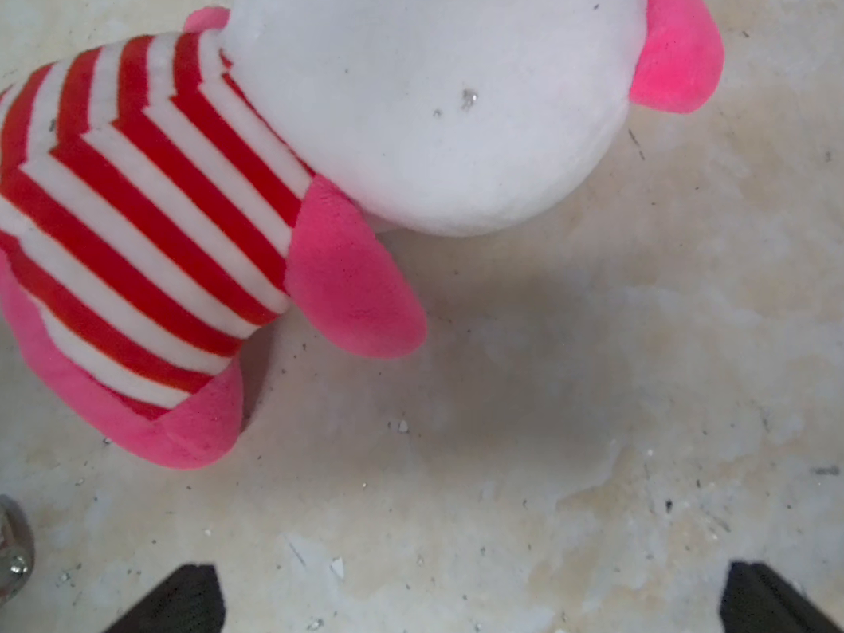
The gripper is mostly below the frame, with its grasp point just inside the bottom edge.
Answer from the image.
Q: where's the plush toy located at (x=450, y=29) from the tool tip, lateral vertical and depth
(Unit: inches)
A: 0.1 inches to the left, then 3.3 inches up, then 2.4 inches forward
